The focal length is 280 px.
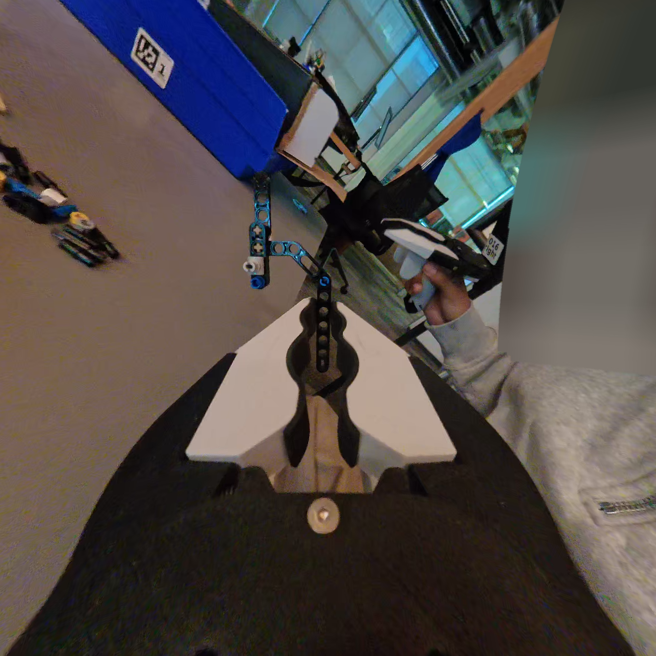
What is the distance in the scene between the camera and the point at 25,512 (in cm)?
8.5

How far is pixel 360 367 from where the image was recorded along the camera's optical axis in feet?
0.296

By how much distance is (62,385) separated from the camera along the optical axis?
0.359 feet

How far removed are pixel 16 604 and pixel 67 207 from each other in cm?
16.9

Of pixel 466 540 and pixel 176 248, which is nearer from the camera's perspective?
pixel 466 540

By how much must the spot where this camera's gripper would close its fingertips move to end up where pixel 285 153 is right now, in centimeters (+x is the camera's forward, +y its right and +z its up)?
(22.3, -5.8, 22.3)

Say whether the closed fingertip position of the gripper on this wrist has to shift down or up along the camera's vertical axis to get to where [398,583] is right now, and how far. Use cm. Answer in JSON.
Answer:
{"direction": "down", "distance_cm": 5.4}

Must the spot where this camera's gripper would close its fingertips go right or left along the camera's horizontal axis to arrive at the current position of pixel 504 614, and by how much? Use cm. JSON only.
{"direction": "right", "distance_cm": 2.5}

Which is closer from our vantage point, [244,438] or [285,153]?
[244,438]

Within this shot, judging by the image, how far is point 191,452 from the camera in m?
0.064

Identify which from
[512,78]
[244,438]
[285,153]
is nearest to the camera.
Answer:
[244,438]

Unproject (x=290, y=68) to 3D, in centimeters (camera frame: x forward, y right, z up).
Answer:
(32.5, -4.4, 30.7)

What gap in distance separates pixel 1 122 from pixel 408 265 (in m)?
0.365

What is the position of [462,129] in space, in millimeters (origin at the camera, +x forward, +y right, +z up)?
(2209, 1082, 1595)

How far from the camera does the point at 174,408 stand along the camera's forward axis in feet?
0.246

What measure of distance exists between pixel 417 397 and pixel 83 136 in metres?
0.282

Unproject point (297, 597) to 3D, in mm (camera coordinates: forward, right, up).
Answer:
(41, -5, -40)

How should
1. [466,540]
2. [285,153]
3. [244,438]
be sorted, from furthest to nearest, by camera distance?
[285,153], [244,438], [466,540]

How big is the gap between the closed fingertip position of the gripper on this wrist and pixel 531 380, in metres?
0.281

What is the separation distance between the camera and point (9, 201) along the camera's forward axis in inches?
5.15

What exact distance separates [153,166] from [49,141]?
74 millimetres

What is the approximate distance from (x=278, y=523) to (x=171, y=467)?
1.15 inches

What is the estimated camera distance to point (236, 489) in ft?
0.198

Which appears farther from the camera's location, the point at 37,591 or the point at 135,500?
the point at 37,591

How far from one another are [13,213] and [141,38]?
296mm

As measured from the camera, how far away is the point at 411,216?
2090mm

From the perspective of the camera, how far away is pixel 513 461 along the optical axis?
0.209 feet
